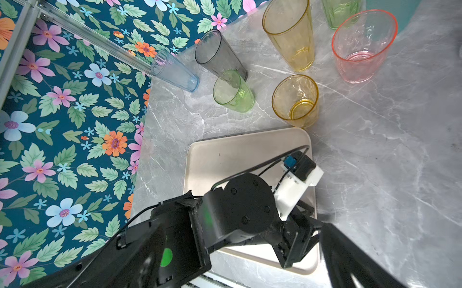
Camera's-eye view: which sideways move, right or left, would risk hitting the tall translucent amber tumbler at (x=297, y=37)? Answer: Right.
To bring the tall translucent amber tumbler and the gripper together by moving only the gripper, which way should it go in the camera view: right or left? Answer: Right.
